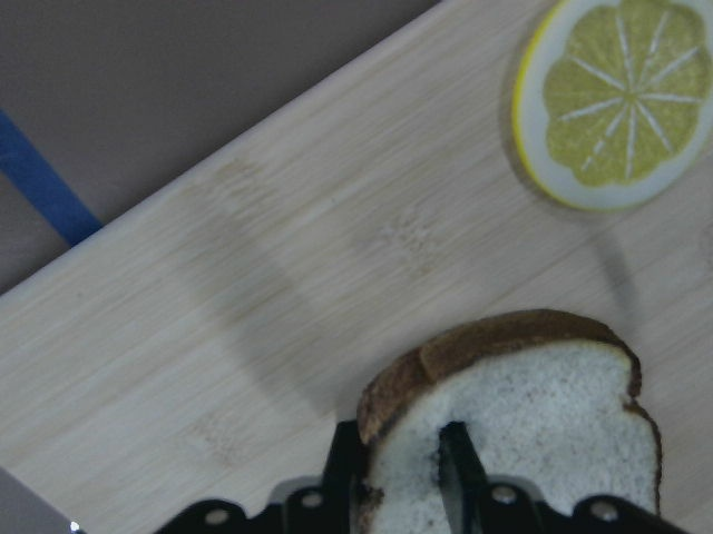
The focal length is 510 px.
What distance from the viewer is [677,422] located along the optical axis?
0.583 feet

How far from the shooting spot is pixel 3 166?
120 millimetres

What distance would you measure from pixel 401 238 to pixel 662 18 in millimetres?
82

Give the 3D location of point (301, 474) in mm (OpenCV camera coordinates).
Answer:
(-18, 63, 153)

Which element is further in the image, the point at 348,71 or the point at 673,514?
the point at 673,514

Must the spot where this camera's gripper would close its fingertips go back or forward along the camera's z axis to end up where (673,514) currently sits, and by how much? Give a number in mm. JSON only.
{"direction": "forward", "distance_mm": 35}

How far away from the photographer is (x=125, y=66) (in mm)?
118

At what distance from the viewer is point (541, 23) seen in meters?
0.12

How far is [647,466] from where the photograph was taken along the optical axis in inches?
6.27

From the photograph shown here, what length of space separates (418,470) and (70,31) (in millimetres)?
138

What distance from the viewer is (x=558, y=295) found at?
0.488 ft

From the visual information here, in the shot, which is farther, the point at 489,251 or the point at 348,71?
the point at 489,251

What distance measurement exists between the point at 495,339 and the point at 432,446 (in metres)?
0.03

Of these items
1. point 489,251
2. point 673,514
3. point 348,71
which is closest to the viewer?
point 348,71

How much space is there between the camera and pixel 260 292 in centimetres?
13.0

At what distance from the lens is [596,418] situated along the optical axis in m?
0.15

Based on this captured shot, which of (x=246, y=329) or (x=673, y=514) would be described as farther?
(x=673, y=514)

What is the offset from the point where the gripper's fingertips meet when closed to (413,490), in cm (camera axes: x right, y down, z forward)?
(0.3, 0.4, -1.5)

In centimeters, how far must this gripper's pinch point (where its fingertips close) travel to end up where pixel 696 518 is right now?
13.2

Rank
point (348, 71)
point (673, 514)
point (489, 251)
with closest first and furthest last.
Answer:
point (348, 71) < point (489, 251) < point (673, 514)

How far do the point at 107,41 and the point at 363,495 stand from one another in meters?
0.13

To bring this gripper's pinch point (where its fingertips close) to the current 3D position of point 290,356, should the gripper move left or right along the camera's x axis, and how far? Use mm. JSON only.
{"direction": "left", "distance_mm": 30}

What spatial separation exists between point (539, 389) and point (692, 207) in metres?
0.07

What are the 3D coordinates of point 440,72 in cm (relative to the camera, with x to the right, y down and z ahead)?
(1.8, -4.5, 12.1)

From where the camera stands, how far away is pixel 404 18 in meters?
0.13

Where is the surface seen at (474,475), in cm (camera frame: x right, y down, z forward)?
(2.7, 5.1, 12.4)
